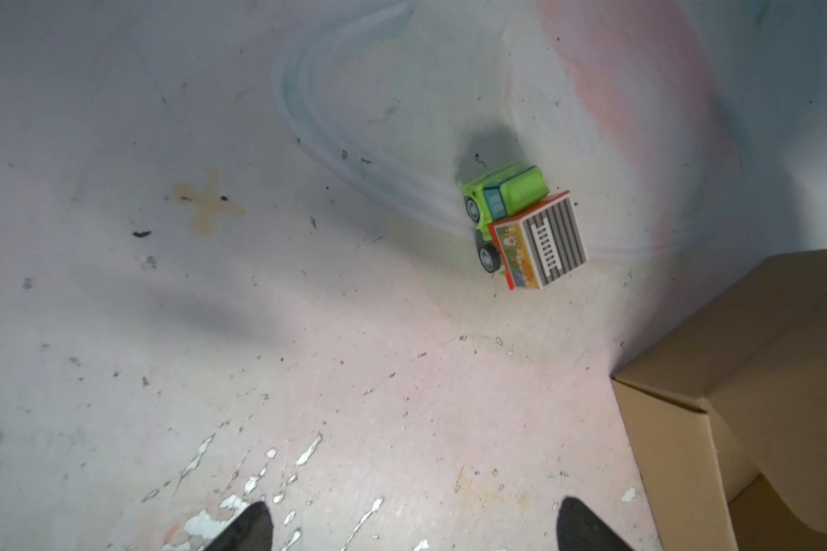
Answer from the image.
does the gripper's pointing line pass within 3.6 cm of the toy truck at (x=526, y=224) No.
Does reaching the small green toy car mean moving the hand left or right? Confirmed: right.
Measured only along the gripper's pointing direction, how far away from the fingertips is the small green toy car, in centimeters? Approximately 8.1 cm.
Please tell me the depth of the toy truck at (x=526, y=224) as seen from the camera. Answer in centimeters. 13.0 cm or so.
